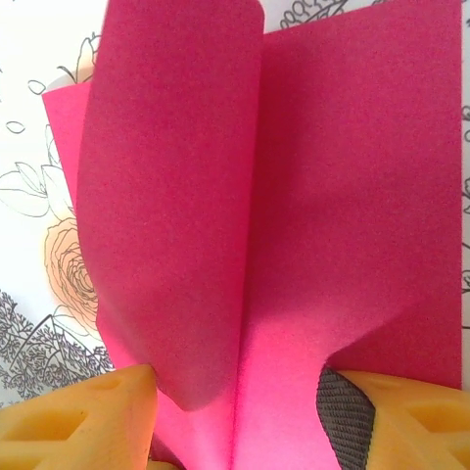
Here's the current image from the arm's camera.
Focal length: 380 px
pre-approach fingertip alignment for the paper at pixel (357, 168): 2.0 cm to the right, 5.3 cm up
